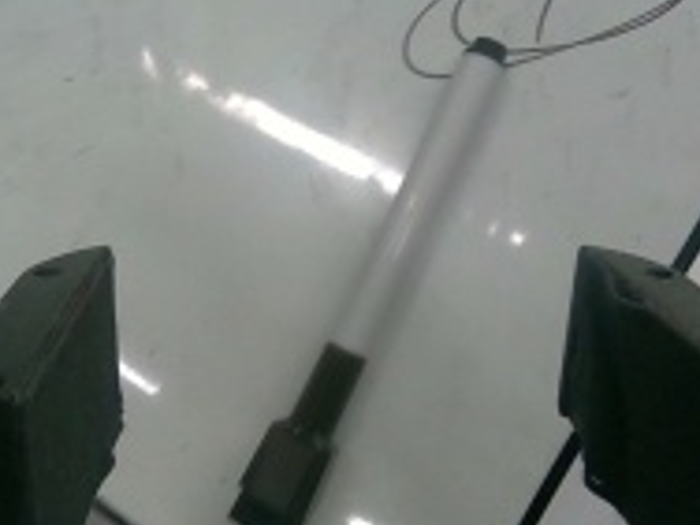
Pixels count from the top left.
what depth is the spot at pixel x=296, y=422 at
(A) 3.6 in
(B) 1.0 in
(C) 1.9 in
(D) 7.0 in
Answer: D
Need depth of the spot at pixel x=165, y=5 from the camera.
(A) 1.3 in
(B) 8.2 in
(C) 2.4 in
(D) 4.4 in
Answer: B
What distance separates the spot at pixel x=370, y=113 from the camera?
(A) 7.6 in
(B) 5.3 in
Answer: A
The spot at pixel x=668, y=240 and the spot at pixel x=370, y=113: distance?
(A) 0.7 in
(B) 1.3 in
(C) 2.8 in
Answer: C
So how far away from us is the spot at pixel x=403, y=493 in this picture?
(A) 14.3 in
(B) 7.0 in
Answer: B
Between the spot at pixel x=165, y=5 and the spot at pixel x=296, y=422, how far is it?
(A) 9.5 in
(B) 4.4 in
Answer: B
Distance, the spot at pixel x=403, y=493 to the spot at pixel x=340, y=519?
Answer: 0.6 in
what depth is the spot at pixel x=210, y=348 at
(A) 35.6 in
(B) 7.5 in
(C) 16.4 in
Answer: B
